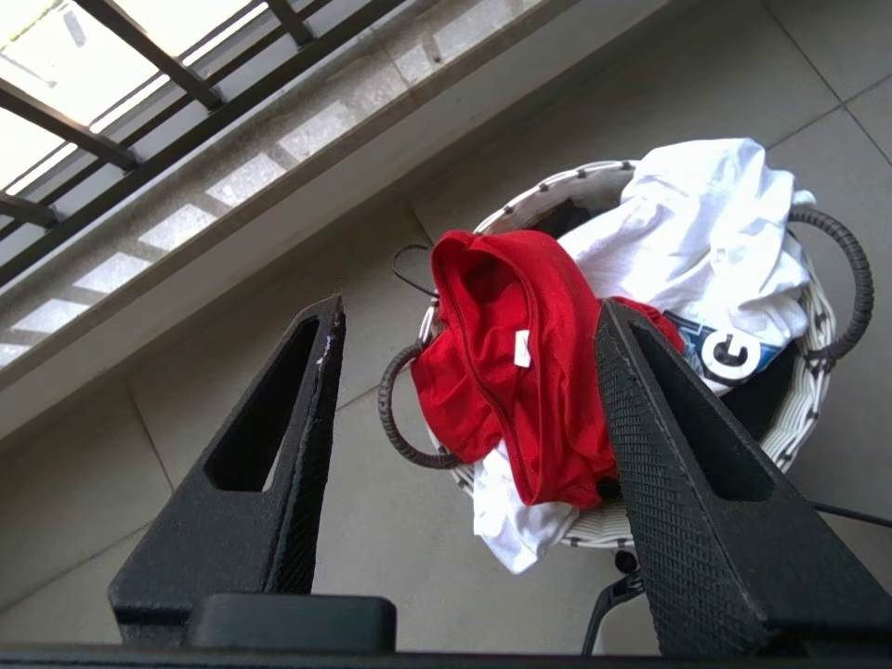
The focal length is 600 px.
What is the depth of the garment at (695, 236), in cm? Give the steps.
True span ~ 20.5 cm
Endpoints: (634, 173), (793, 338)
Apparent span = sqrt((793 - 634)**2 + (338 - 173)**2) = 229 px
Depth = focal length * true span / apparent span = 600 * 20.5 / 229 = 53.7 cm
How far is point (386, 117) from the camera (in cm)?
76.2
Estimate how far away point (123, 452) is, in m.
1.13
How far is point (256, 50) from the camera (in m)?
0.72
